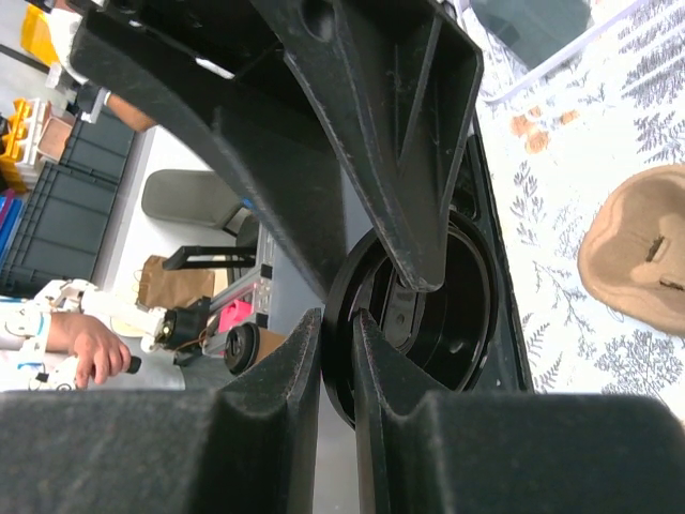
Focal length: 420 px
Q1. Checking: how far is the point at x=189, y=261 from my camera right now? Use cm.
A1. about 119.8 cm

Q2. What's the distance from my viewpoint to the point at x=545, y=368? Use cm.
A2. about 38.6 cm

Q3. What margin of depth does the point at x=9, y=134 have over the point at x=130, y=57? Use cm.
A3. about 193.1 cm

